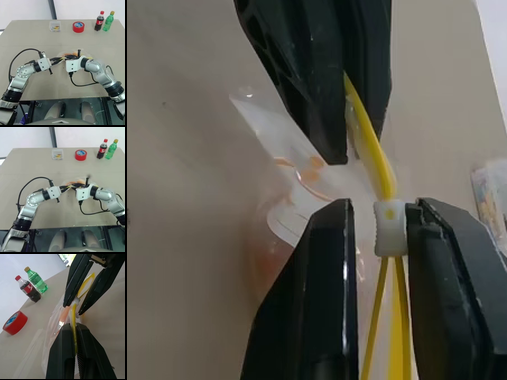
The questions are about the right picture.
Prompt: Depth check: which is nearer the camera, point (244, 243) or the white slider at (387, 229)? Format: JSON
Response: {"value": "white slider at (387, 229)"}

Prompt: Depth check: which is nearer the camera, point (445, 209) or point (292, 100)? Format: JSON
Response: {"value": "point (445, 209)"}

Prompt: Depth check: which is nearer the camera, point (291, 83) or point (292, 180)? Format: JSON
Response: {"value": "point (291, 83)"}

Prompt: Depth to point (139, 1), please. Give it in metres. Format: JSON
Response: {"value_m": 0.193}

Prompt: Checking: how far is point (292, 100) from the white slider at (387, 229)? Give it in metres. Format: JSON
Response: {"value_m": 0.045}

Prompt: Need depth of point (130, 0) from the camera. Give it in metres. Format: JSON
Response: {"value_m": 0.189}

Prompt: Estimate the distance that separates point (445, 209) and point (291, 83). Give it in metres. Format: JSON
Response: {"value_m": 0.051}

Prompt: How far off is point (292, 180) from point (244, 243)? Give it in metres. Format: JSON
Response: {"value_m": 0.050}

